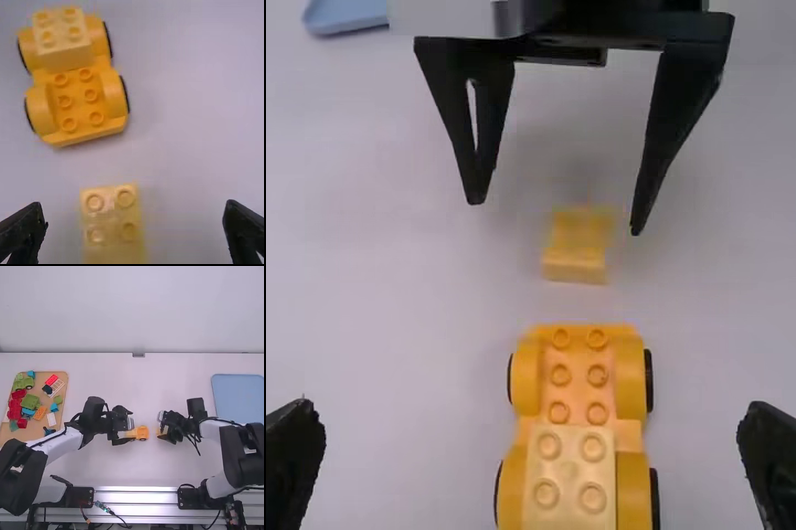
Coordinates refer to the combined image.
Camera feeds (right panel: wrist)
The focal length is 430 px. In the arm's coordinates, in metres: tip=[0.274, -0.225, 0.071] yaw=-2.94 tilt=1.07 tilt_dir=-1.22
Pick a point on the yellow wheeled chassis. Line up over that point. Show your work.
Yellow wheeled chassis: pixel (578, 376)
Going straight down, the gripper lands at: (580, 472)
Offset right in the image ≈ 0.000 m
Offset up in the image ≈ 0.038 m
Image right, in the arm's axes = (cos(yaw), sin(yaw)) = (cos(-2.94), sin(-2.94)) = (-0.980, -0.200)
Image up, in the arm's axes = (-sin(yaw), cos(yaw)) = (0.200, -0.980)
Move = offset right × image right + offset up × image up = 0.000 × (-0.980, -0.200) + 0.038 × (0.200, -0.980) = (0.008, -0.037) m
New position = tip + move = (0.274, -0.225) + (0.008, -0.037) = (0.282, -0.262) m
Length of the move = √(0.008² + (-0.037)²) = 0.038 m
Lined up before the move (within 0.02 m)? 0.038 ≥ 0.02, so no
